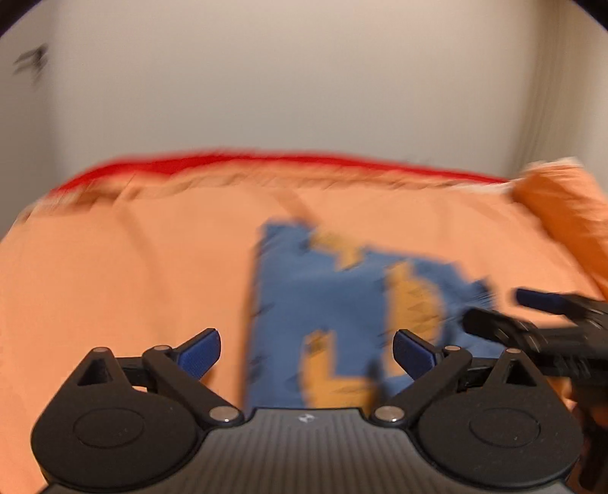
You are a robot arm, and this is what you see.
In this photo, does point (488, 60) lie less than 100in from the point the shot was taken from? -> yes
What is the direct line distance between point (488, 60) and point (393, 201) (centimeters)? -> approximately 187.9cm
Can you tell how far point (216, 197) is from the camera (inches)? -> approximately 12.9in
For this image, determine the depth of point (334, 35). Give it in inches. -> approximately 39.6in
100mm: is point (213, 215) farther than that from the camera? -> yes
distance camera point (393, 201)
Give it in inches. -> approximately 15.3in
